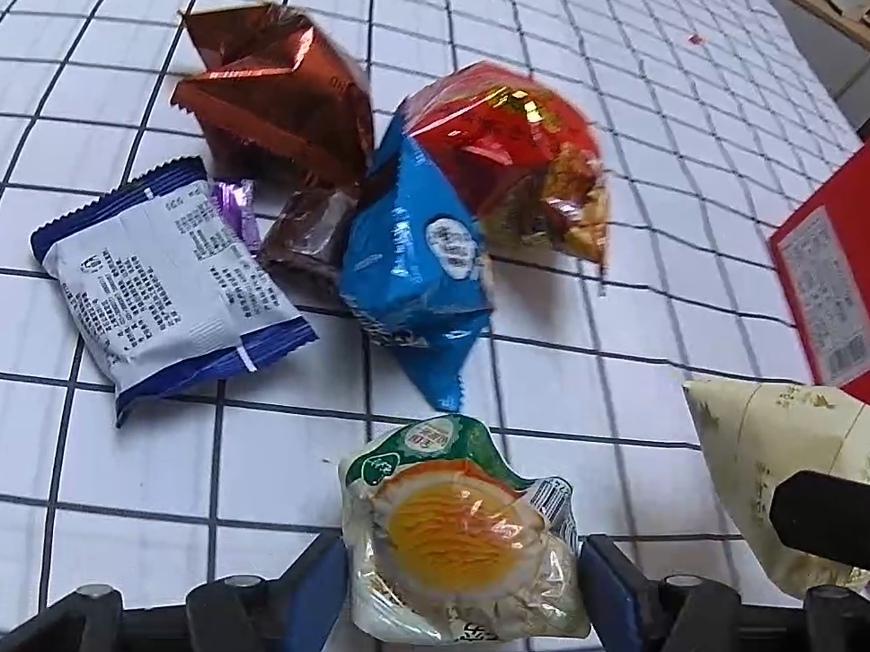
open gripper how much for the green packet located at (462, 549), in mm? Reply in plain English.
From the image, the width of the green packet located at (462, 549) is estimated at 53 mm.
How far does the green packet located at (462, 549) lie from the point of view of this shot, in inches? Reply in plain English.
The camera is separated from the green packet located at (462, 549) by 5.4 in.
